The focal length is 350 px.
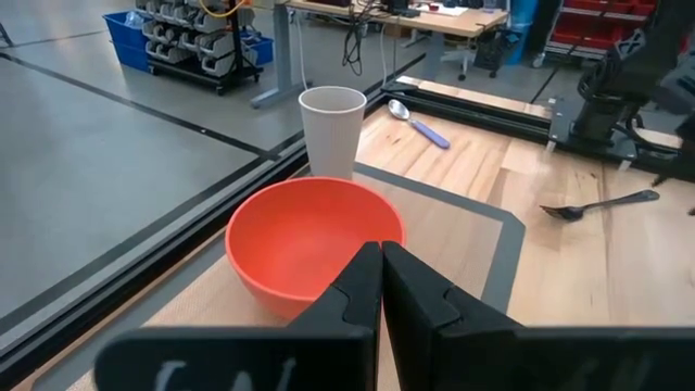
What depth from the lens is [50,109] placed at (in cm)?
251.4

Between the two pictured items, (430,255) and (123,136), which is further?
(123,136)

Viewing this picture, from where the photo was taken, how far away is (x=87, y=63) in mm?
3306

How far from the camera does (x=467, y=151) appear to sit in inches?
22.09

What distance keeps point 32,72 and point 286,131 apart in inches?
99.82

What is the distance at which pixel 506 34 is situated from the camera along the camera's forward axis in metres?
2.178

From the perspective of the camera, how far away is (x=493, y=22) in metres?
1.808

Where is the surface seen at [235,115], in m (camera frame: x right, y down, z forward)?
(-0.845, -0.608, 2.568)

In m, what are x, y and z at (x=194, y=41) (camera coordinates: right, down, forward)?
(-1.231, -1.241, 2.759)

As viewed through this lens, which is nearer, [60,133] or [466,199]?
[466,199]

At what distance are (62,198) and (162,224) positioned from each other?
59.2cm

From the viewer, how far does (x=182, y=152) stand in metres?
2.133

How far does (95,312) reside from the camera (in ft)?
0.969

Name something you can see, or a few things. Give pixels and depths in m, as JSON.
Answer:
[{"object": "black fork", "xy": [597, 204], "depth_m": 0.457}, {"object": "red bowl", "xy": [310, 244], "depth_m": 0.354}]

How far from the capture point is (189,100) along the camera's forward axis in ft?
9.061

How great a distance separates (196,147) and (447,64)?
2639mm

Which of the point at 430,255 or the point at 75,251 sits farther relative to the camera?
the point at 75,251

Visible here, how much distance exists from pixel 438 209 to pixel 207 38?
9.274ft
